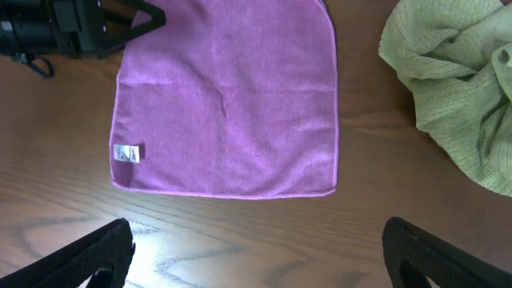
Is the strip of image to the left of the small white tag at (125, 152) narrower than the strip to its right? yes
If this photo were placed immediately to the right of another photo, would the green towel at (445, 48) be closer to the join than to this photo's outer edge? no
